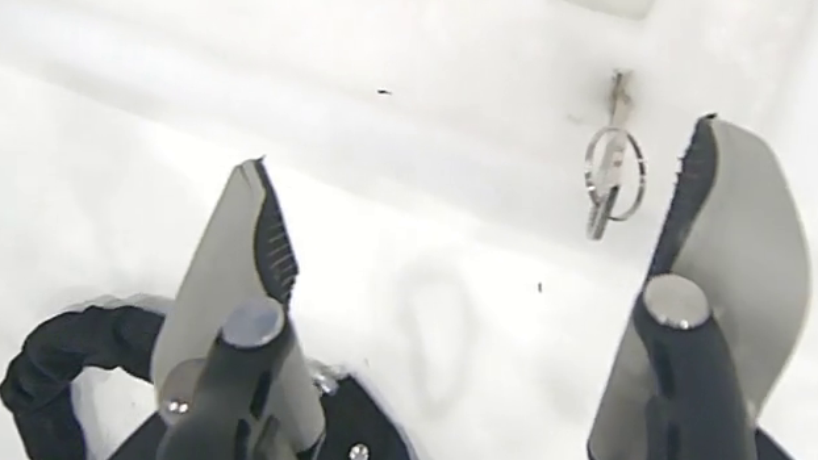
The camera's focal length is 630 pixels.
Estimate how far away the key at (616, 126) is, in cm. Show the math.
True size ≈ 3.9 cm
Edges: (616, 71), (616, 222)
Size in the image = 222 − 71 = 151 px
Distance from the camera = focal length × true size ÷ size in the image = 630 × 3.9 ÷ 151 = 16.3 cm
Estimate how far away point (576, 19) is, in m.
0.152
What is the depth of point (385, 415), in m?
0.244
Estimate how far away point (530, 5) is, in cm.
15.4
